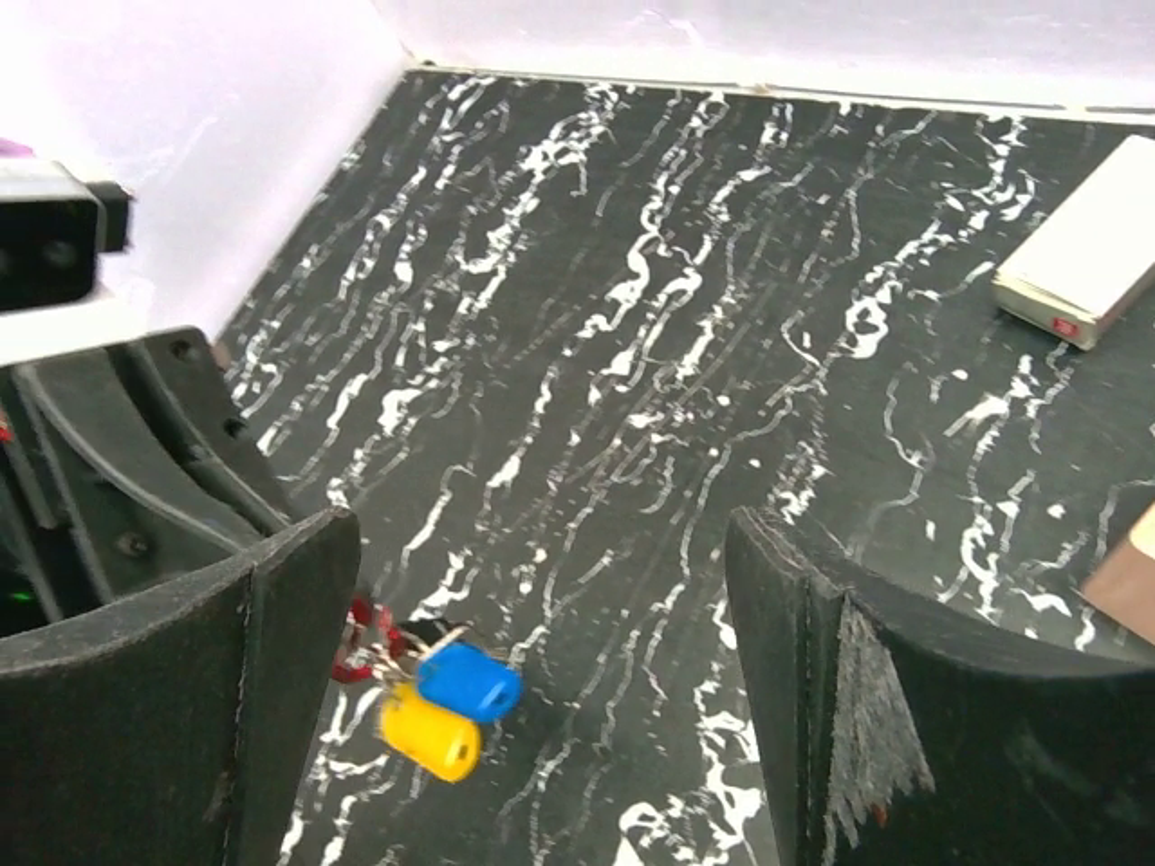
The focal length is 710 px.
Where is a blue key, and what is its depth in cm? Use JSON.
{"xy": [462, 681], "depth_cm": 22.9}
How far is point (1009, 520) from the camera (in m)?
0.362
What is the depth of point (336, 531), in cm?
13.0
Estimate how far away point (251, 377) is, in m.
0.643
